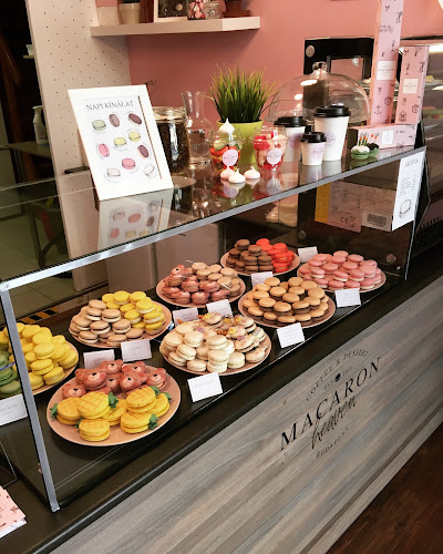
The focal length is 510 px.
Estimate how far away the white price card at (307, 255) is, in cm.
205.9
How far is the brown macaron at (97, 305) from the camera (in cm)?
155.4
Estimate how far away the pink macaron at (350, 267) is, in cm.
188.7
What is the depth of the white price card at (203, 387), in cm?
127.6
